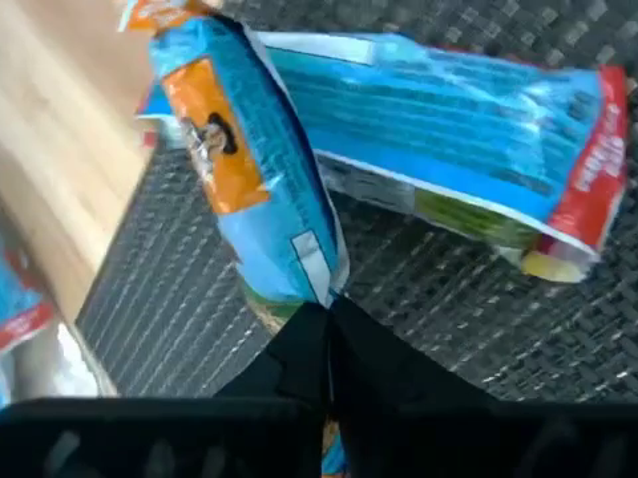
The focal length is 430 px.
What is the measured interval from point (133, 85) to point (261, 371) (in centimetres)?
13.9

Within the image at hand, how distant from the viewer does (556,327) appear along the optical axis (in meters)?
0.103

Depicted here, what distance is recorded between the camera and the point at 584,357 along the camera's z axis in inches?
3.98

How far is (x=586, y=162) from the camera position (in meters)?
0.085

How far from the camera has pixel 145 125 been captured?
0.161 metres

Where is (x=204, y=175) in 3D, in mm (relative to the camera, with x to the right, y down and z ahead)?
(-26, -14, 95)

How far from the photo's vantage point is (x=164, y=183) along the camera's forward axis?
16.2 centimetres

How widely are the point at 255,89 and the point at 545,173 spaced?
0.061 meters

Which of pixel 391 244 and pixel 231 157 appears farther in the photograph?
pixel 391 244

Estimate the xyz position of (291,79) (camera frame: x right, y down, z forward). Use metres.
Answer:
(-0.008, -0.044, 0.120)

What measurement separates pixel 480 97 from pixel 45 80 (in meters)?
0.193

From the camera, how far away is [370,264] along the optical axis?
0.124 m

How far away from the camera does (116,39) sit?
162 mm

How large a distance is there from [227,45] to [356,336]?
6.7 centimetres

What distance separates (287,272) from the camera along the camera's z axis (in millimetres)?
96

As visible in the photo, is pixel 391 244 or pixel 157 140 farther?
pixel 157 140

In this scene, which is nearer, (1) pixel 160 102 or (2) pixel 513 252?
(2) pixel 513 252
